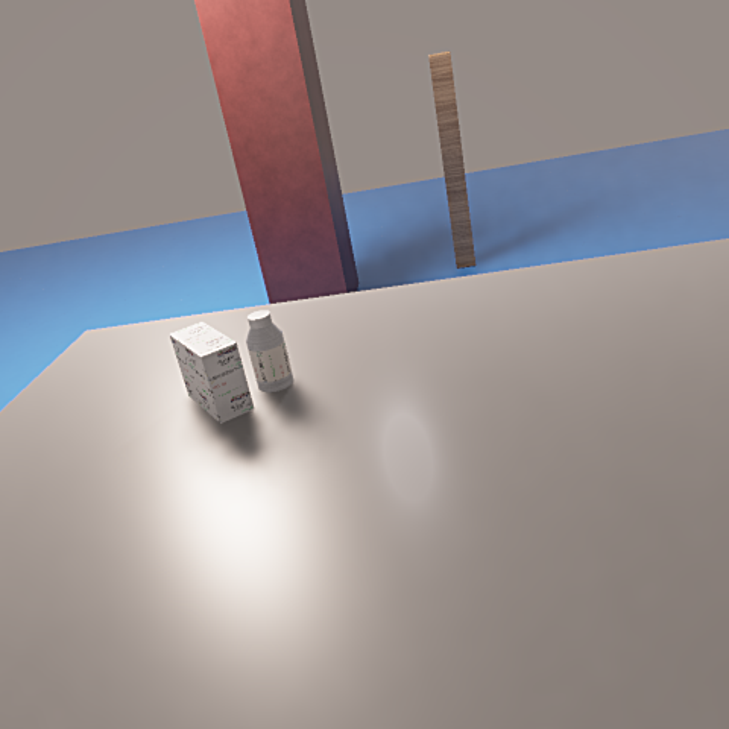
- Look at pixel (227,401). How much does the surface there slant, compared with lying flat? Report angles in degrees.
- 90 degrees.
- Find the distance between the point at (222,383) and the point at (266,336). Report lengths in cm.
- 9 cm.
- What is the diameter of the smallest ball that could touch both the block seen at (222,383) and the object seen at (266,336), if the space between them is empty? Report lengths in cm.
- 3 cm.
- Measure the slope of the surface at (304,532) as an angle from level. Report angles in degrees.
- 0 degrees.
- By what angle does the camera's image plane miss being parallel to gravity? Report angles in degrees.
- 25 degrees.
